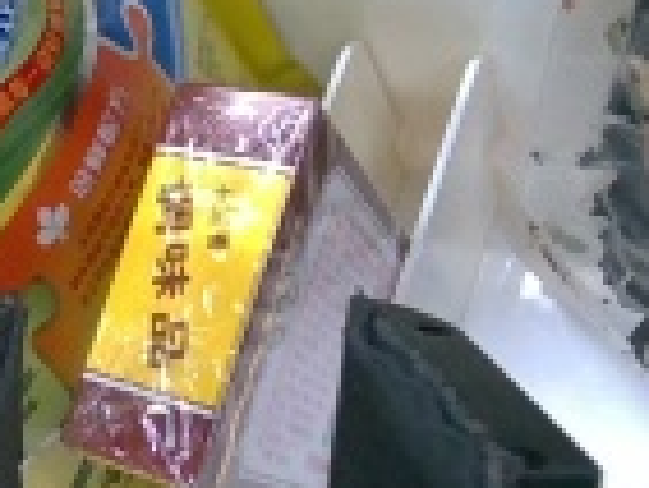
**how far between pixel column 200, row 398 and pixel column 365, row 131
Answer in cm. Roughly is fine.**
About 11 cm.

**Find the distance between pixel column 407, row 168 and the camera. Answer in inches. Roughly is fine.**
10 in or so.

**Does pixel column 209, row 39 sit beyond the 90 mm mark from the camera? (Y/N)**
Y

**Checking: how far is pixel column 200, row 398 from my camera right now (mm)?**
Roughly 135 mm.

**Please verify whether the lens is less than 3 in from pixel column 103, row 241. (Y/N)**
N

